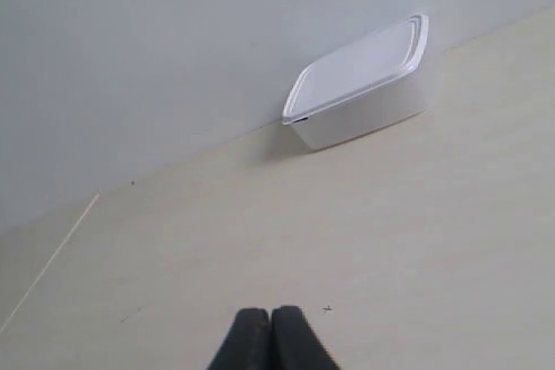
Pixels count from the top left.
[request] Edge to edge, how wide is the white container near 373,83?
[A] 18.6 cm
[B] 33.9 cm
[reply] [A] 18.6 cm
